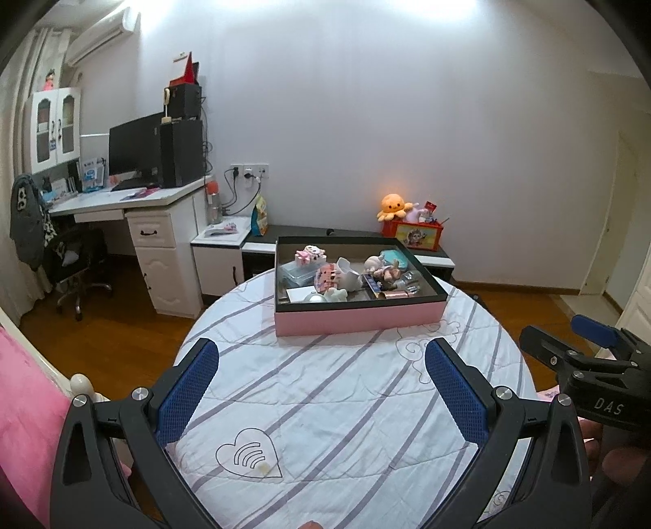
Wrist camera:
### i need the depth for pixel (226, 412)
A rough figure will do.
About 24 cm.

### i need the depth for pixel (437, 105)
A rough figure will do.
About 115 cm.

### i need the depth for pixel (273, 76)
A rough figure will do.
About 111 cm.

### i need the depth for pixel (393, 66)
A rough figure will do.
About 105 cm.

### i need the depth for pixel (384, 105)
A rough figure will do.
About 119 cm.

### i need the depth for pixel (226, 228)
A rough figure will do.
About 133 cm.

